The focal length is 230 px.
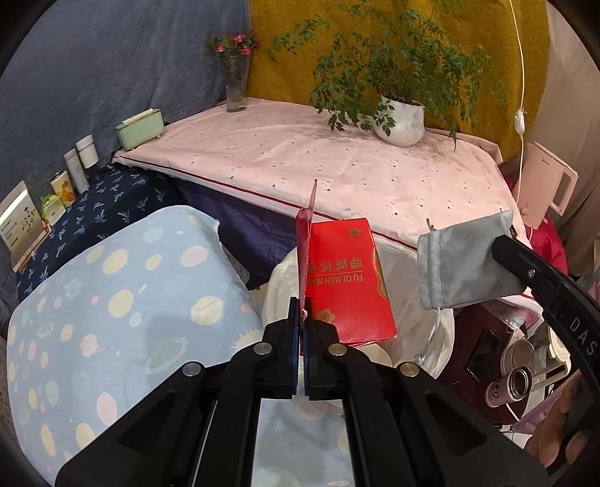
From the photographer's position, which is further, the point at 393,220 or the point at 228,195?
the point at 228,195

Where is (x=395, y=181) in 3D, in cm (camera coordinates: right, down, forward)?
(19.9, -13.1, 44.5)

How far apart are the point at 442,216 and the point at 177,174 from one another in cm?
60.9

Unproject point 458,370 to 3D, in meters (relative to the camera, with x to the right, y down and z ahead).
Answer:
(0.403, 0.327, 0.420)

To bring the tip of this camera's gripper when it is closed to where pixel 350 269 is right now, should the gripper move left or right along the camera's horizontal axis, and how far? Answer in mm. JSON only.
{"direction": "right", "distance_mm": 31}

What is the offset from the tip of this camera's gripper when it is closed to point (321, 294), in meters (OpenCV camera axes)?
(0.013, -0.005, 0.003)

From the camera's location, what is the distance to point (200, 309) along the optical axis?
0.908 feet

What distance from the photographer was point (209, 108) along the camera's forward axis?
100.7 cm

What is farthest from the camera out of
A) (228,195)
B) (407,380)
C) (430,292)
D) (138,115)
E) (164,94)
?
(164,94)

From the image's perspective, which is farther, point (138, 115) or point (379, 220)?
point (138, 115)

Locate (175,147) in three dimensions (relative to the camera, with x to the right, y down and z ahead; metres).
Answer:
(-0.404, -0.307, 0.617)

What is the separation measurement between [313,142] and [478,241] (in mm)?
536

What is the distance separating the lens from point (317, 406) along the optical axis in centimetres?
19.5

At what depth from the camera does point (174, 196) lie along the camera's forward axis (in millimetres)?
756

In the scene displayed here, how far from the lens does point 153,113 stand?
2.123ft

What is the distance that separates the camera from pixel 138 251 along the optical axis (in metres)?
0.351

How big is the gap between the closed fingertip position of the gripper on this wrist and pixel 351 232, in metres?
0.063

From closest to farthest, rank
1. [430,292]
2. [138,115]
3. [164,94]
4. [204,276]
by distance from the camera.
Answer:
[430,292] → [204,276] → [138,115] → [164,94]

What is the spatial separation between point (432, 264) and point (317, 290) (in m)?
0.095

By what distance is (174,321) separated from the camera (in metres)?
0.262

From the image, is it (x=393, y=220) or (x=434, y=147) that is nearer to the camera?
(x=393, y=220)

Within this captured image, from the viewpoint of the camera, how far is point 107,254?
343mm

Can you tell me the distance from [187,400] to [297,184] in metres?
0.389

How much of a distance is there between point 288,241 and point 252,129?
39.5cm

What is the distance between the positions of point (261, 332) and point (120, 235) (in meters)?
0.381

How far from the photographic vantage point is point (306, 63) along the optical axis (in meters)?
0.767

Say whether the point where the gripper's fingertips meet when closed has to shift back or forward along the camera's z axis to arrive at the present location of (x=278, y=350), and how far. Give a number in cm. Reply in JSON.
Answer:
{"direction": "back", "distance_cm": 5.0}
